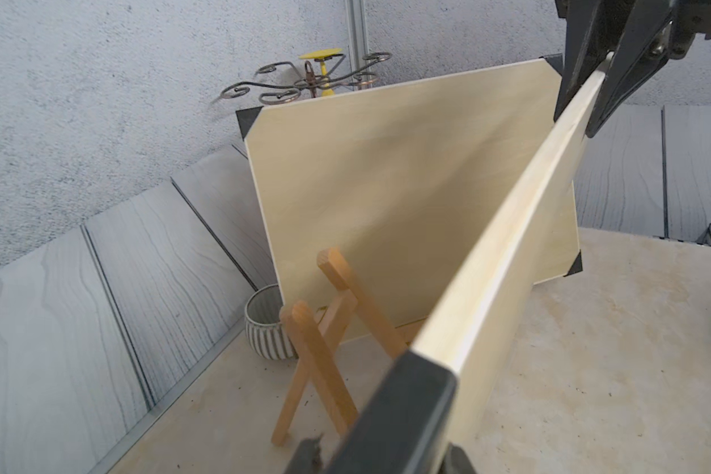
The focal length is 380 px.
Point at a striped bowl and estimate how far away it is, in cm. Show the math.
Position in the image: (269, 341)
Endpoints: (257, 291), (275, 359)
Apparent size = sqrt((275 - 257)**2 + (359 - 291)**2) = 70 px
True size ~ 9.8 cm
Distance = focal length * true size / apparent size = 380 * 9.8 / 70 = 53.2 cm
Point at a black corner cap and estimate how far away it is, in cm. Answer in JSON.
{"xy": [246, 116], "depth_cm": 44.9}
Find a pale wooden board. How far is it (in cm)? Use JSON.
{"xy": [53, 400], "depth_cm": 41.6}
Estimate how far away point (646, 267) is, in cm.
62.8
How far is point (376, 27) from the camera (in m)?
0.828
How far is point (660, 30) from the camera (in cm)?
22.1
